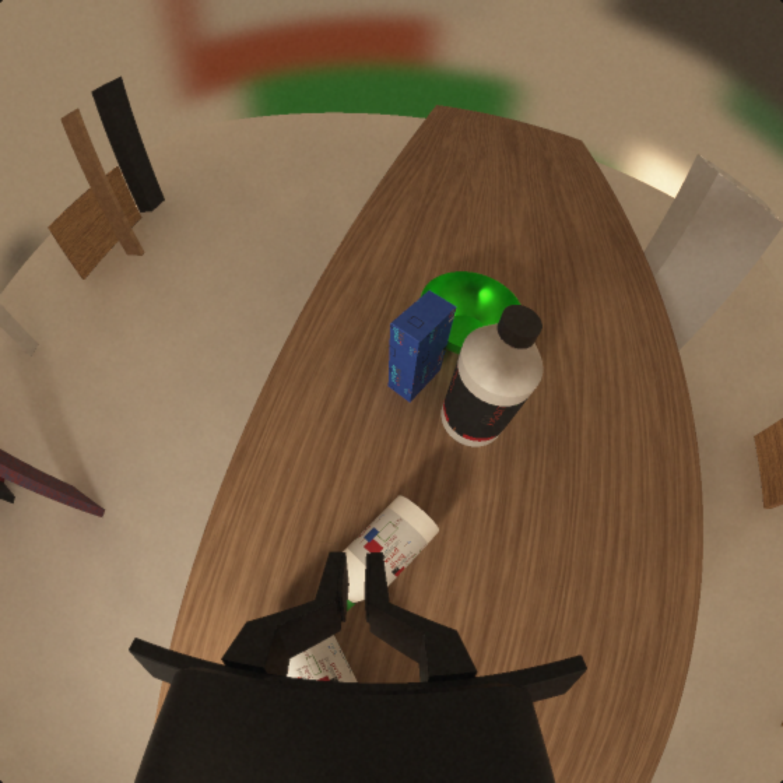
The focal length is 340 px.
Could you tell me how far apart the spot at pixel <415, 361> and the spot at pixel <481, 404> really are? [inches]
2.7 inches.
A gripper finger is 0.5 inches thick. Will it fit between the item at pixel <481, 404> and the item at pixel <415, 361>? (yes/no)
Yes.
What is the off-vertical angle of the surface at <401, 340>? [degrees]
1°.
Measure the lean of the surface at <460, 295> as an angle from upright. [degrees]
40°.
